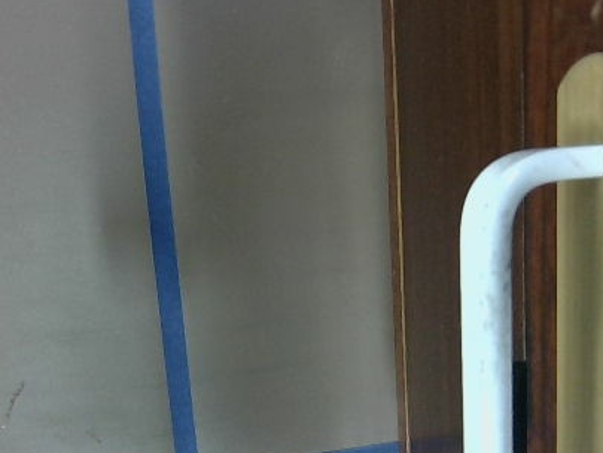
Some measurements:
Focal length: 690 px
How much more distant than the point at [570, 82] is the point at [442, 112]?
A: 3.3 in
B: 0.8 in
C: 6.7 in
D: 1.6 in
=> A
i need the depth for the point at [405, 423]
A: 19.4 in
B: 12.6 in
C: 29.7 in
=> B
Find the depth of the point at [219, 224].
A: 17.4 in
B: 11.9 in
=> B
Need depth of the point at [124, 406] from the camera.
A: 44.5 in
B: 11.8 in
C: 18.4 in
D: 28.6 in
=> B
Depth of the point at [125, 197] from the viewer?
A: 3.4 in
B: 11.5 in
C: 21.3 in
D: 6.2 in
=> B
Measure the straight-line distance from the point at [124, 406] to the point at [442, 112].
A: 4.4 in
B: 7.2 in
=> B
